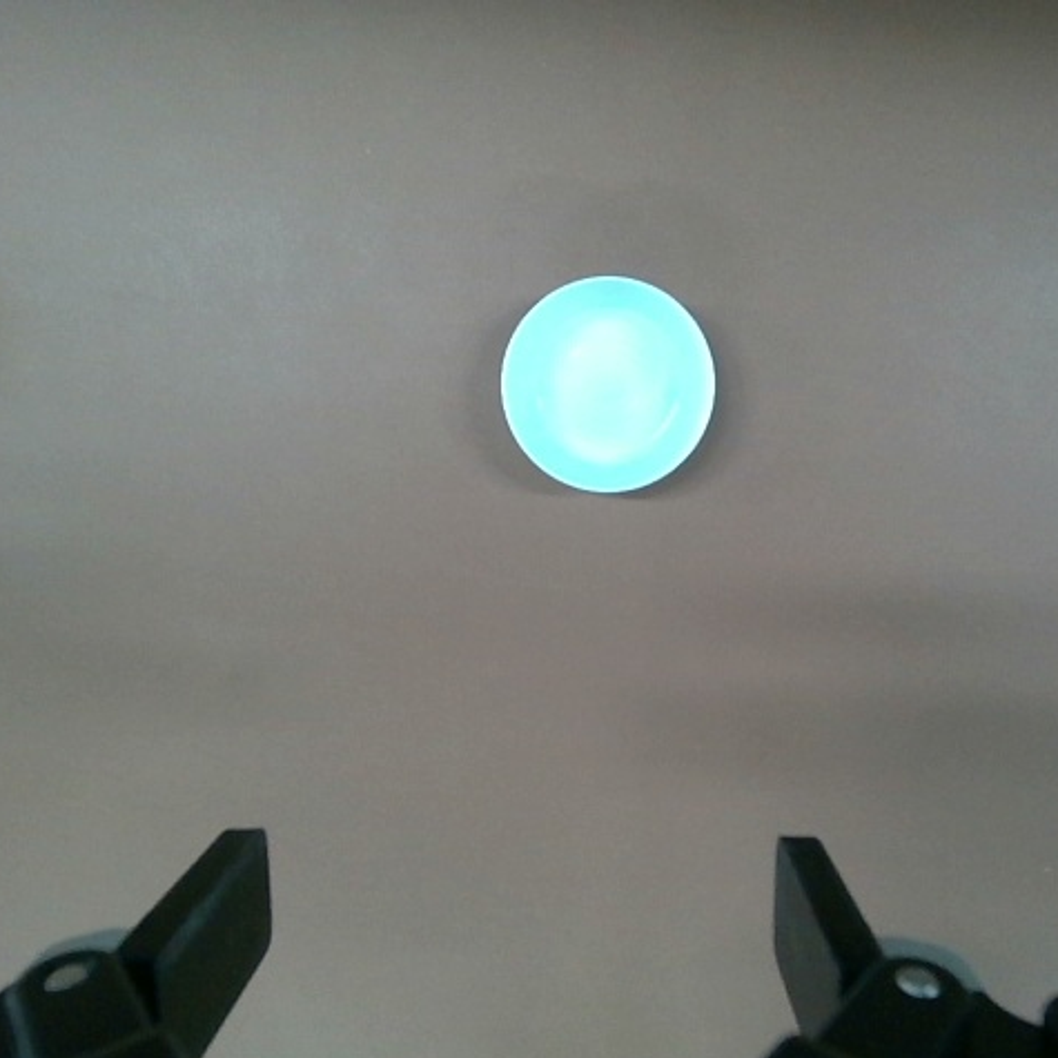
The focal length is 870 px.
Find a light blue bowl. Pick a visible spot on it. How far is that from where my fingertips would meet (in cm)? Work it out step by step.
Where the fingertips would meet: pixel (530, 851), depth: about 16.4 cm
Light blue bowl: pixel (609, 368), depth: about 52.1 cm
Forward = object depth - fingertip depth = 52.1 - 16.4 = 35.7 cm
Right of the fingertips: about 2.4 cm
Down from the fingertips: about -16.2 cm
Distance = sqrt(forward^2 + right^2 + down^2) = sqrt(35.7^2 + 2.4^2 + (-16.2)^2) = 39.3 cm
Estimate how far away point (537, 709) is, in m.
0.565
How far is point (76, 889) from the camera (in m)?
0.596
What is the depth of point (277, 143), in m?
0.512
